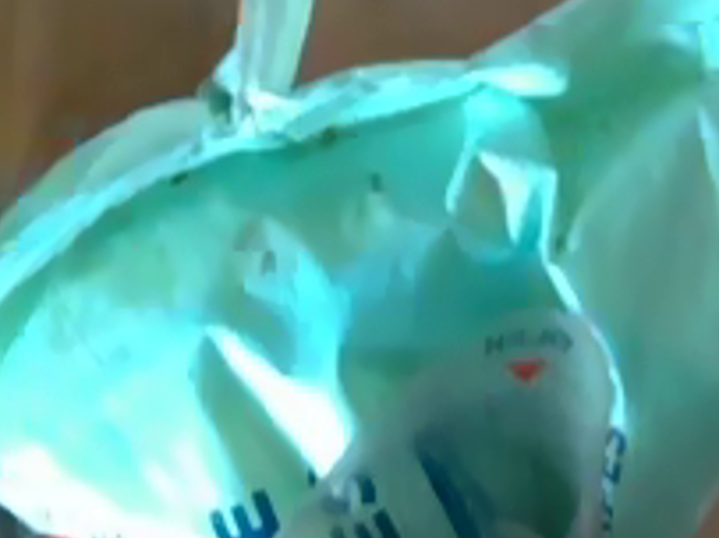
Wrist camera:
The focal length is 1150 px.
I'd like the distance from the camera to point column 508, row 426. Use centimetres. Approximately 7.3 centimetres.
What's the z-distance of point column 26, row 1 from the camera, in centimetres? Approximately 84.6 centimetres.
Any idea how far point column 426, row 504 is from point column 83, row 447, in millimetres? Approximately 29 millimetres.
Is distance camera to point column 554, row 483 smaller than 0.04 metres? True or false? False.
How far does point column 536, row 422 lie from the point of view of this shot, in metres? Approximately 0.073 metres.
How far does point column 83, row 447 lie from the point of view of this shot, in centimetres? Approximately 8.8 centimetres.
